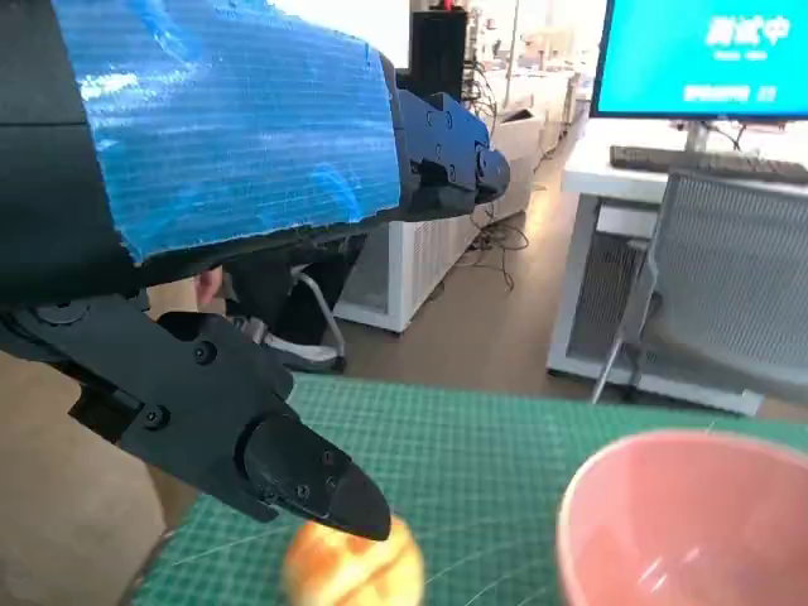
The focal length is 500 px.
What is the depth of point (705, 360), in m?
1.06
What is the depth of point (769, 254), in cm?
91.5
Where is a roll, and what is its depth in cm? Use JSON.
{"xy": [354, 567], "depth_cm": 25.5}
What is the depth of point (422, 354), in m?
1.78
